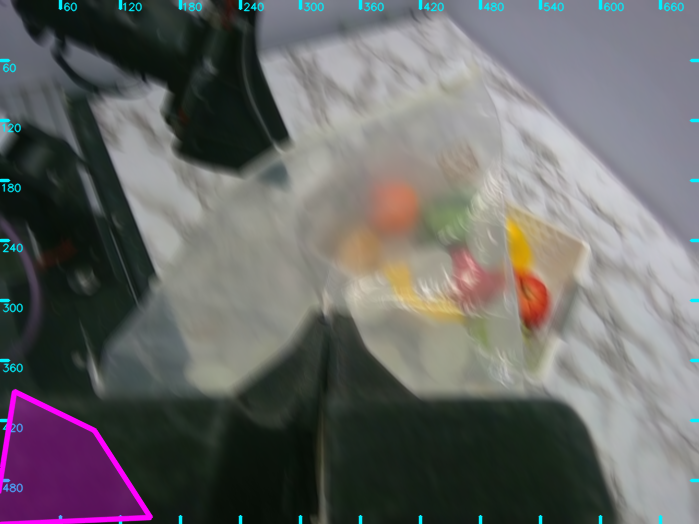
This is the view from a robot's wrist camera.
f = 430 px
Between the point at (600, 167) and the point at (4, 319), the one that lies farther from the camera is the point at (600, 167).
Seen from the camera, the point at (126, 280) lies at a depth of 53.0 cm.
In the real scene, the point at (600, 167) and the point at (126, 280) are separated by 74.7 cm, point to point.
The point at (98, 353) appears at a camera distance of 48.1 cm.
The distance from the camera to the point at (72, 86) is 68.8 cm.
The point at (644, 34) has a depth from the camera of 59.9 cm.
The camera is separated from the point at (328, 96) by 72.8 cm.
